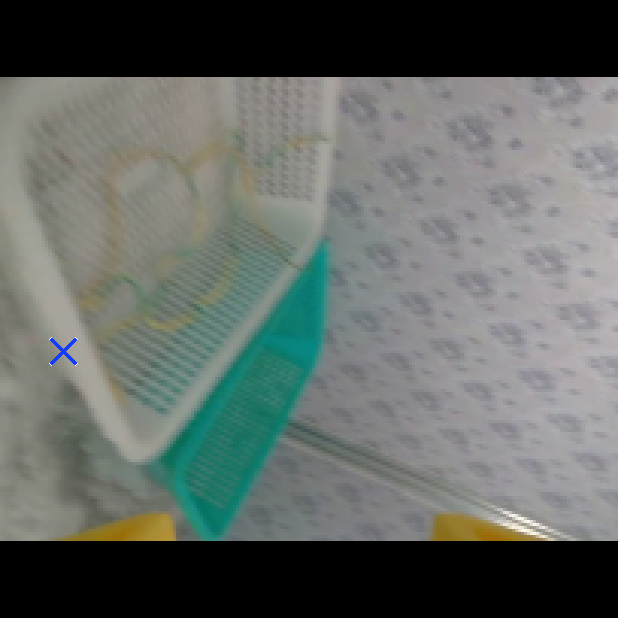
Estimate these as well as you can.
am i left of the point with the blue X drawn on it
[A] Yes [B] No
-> B
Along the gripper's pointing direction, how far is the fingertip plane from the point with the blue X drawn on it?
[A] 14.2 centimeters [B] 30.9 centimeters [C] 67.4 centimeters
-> A
